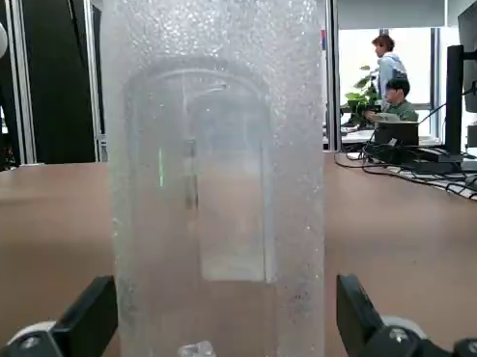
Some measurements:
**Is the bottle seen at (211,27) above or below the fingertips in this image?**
Above.

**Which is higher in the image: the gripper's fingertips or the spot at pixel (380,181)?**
The spot at pixel (380,181).

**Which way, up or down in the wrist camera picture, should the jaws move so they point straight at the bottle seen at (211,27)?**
Up.

